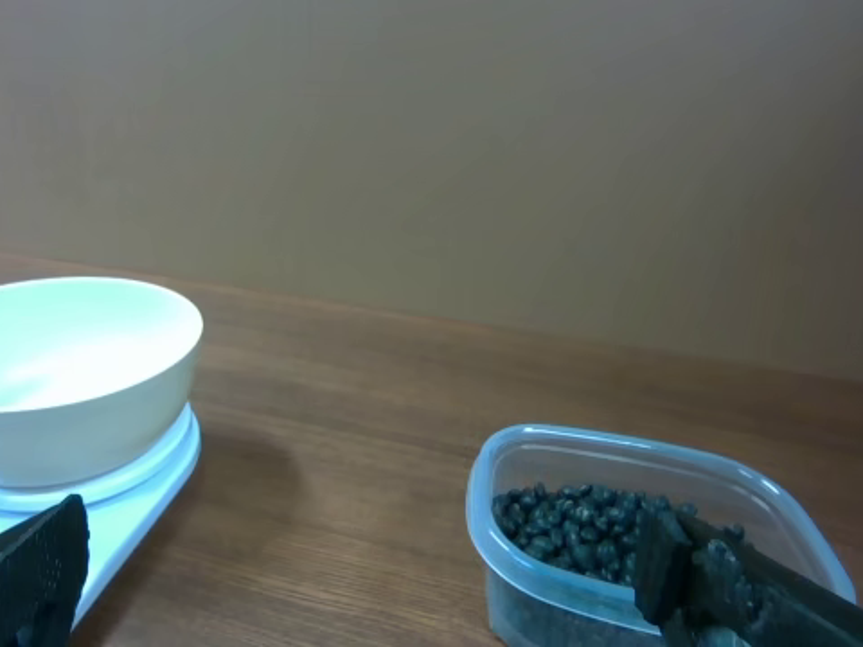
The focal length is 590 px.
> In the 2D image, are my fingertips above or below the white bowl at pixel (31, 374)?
Below.
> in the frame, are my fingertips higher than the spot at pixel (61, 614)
Yes.
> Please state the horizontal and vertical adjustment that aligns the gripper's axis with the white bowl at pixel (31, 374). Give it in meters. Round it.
Left by 0.23 metres, down by 0.12 metres.
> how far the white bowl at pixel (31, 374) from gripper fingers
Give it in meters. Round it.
~0.37 metres.
